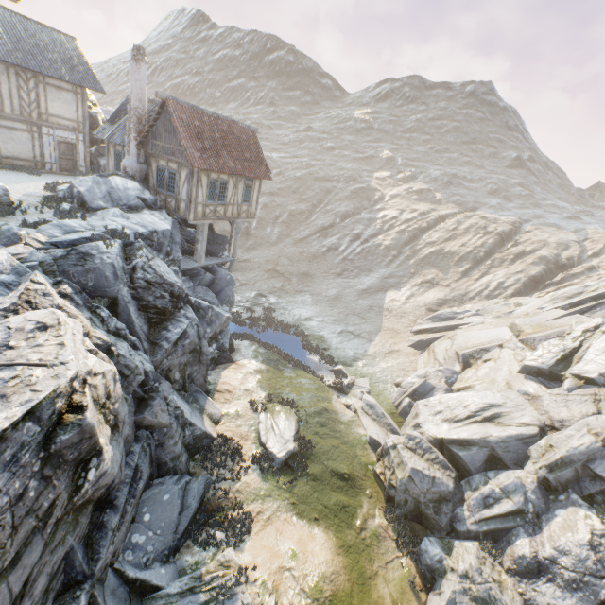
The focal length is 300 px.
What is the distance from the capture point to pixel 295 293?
34.6m

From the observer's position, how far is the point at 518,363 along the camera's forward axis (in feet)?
64.0

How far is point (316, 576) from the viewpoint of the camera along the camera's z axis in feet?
32.0

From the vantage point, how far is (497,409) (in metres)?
16.1

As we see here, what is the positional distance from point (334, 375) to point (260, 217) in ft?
95.5

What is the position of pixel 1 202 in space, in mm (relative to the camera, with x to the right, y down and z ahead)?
(-11874, -3933, 11930)

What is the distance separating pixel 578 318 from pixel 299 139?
68.5 metres

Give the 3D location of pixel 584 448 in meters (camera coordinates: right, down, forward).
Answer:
(10.83, 5.61, 11.61)

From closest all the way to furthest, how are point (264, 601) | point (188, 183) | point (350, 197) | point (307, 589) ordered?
point (264, 601) → point (307, 589) → point (188, 183) → point (350, 197)

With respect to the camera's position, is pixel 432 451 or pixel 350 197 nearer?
pixel 432 451

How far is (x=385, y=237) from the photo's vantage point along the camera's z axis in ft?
141

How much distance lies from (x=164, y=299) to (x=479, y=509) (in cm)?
1606

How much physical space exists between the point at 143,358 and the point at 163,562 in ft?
19.6

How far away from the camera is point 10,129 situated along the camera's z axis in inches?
732

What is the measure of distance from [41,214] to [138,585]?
14017 mm

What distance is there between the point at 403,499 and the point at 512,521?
4095 mm

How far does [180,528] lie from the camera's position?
382 inches

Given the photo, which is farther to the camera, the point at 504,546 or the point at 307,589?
the point at 504,546

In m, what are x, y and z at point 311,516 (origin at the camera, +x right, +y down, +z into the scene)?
(0.35, 8.46, 11.95)

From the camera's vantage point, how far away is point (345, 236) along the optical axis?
4322 centimetres

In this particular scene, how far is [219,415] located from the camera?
14.7 metres

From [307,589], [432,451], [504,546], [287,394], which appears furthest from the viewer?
[287,394]

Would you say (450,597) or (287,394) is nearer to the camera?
(450,597)
